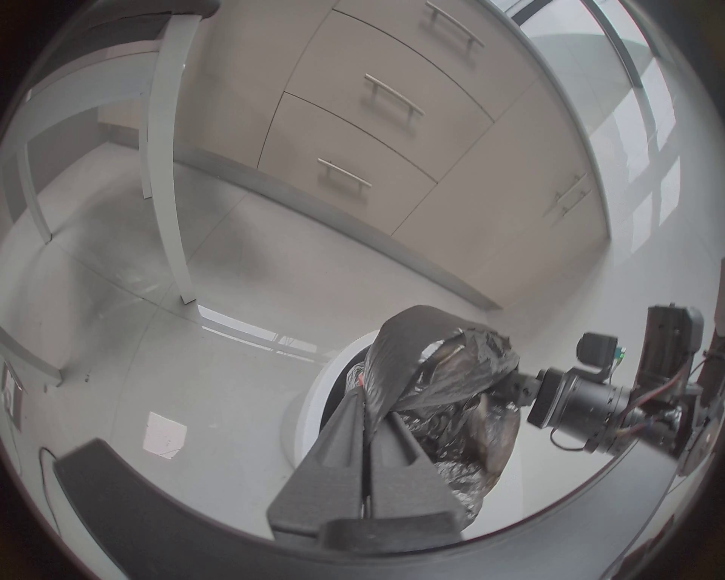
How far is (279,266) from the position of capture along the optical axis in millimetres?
471

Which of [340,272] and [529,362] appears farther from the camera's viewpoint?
[529,362]

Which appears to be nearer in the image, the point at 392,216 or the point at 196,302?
the point at 196,302

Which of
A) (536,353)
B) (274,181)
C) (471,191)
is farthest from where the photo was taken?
(536,353)

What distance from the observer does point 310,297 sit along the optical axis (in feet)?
1.551

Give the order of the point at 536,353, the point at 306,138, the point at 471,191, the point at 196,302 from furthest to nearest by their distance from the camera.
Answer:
the point at 536,353
the point at 471,191
the point at 306,138
the point at 196,302

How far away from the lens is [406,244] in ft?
2.109

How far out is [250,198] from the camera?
1.773 ft

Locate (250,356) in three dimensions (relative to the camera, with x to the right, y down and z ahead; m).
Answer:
(-0.208, 0.124, 0.326)

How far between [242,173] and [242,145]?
0.422 ft

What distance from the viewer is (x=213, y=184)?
0.485 m

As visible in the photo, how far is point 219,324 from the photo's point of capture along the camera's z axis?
0.323m

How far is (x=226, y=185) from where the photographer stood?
0.510 metres

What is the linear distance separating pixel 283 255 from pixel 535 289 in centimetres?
112.1

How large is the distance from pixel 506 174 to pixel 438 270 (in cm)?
46.4

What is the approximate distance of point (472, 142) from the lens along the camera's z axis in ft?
1.223

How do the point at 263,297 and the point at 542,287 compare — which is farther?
the point at 542,287

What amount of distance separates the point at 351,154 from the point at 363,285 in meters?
0.368

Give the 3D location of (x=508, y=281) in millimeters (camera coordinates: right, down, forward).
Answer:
(658, -38, 750)

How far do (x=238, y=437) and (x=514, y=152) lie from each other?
86.7cm

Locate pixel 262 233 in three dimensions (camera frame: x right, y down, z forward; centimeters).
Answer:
(-27.3, -15.6, 49.6)

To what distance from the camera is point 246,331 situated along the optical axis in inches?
13.65

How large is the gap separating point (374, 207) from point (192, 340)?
54.7 cm
